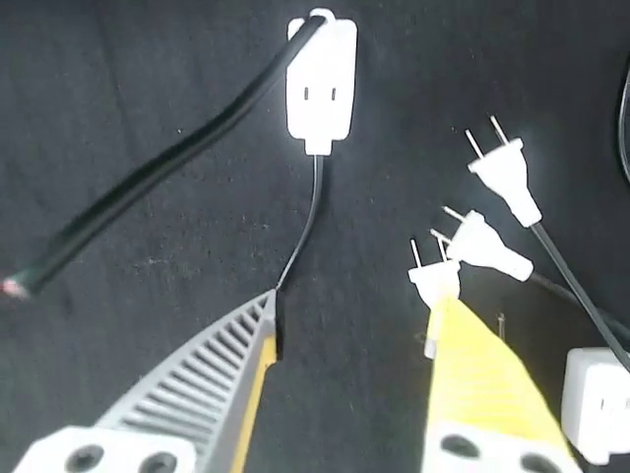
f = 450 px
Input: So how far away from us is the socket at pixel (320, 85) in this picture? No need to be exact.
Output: 19 cm
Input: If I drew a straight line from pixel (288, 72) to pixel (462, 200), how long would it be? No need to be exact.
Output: 10 cm
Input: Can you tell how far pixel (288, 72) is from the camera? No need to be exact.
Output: 19 cm
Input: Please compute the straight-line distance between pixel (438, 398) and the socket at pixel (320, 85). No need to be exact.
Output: 14 cm
